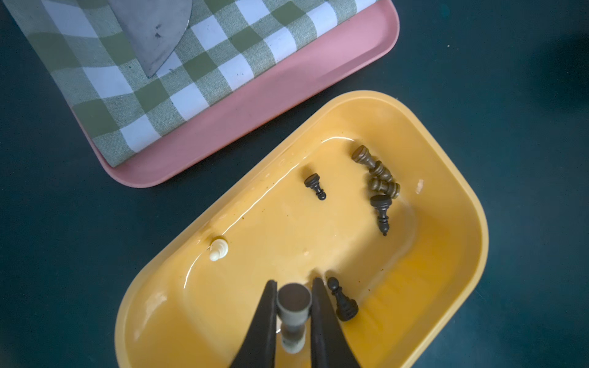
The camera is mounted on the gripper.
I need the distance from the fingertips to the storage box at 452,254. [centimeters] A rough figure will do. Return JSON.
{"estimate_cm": 15}
